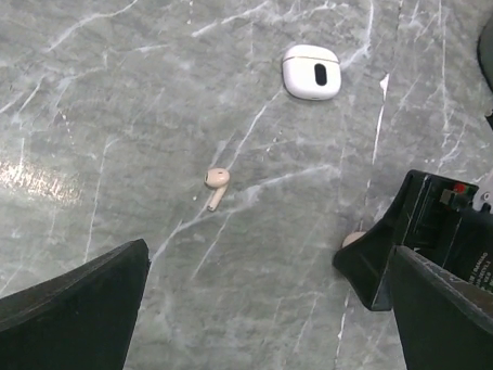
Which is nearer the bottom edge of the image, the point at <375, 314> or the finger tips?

the point at <375, 314>

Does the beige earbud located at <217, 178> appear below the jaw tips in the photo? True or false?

false

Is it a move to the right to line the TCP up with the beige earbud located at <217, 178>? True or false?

false

